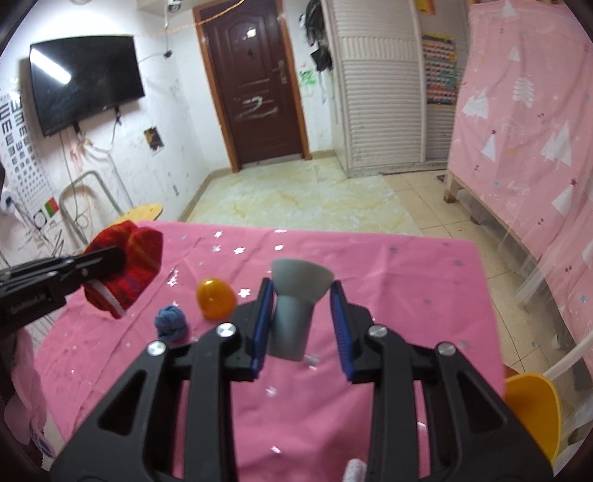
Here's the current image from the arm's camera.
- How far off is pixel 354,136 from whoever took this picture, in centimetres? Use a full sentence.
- Pixel 354,136 appears at a camera distance of 175.7 centimetres.
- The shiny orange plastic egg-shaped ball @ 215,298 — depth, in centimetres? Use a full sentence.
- From the lens, the shiny orange plastic egg-shaped ball @ 215,298 is about 20.9 centimetres away.
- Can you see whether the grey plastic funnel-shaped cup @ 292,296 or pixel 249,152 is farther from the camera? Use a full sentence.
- Of the grey plastic funnel-shaped cup @ 292,296 and pixel 249,152, the one sitting further away is pixel 249,152.
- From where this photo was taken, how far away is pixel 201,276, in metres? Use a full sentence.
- Pixel 201,276 sits 0.263 metres from the camera.
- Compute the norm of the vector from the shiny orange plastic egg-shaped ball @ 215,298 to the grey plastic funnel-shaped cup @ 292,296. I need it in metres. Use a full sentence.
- The estimated distance from the grey plastic funnel-shaped cup @ 292,296 to the shiny orange plastic egg-shaped ball @ 215,298 is 0.133 metres.
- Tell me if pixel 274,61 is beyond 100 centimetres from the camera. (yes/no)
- yes
